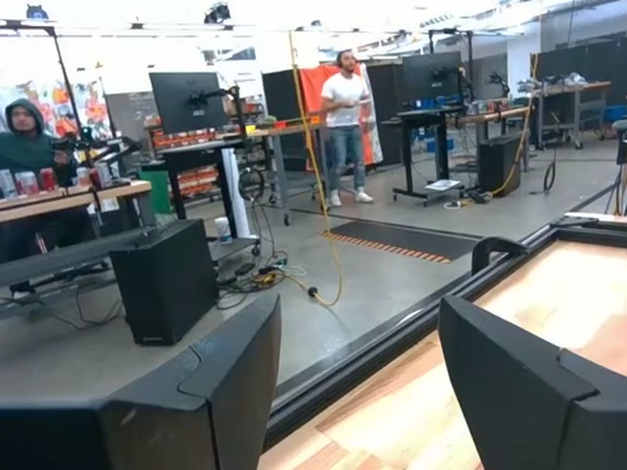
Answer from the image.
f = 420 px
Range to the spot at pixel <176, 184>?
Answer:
roughly 122.2 inches
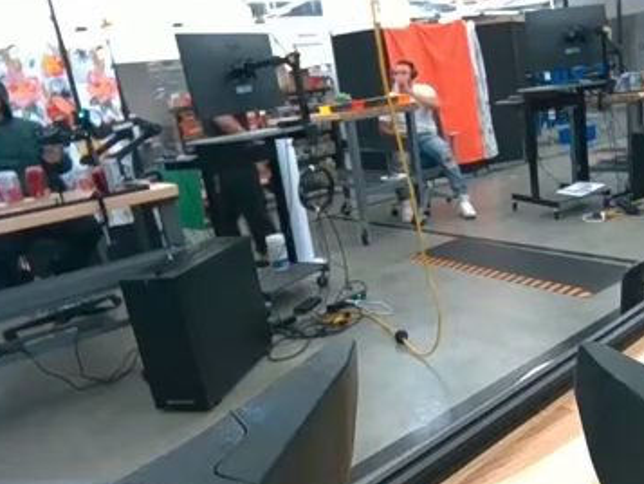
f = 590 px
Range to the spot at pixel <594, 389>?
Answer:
roughly 3.5 inches
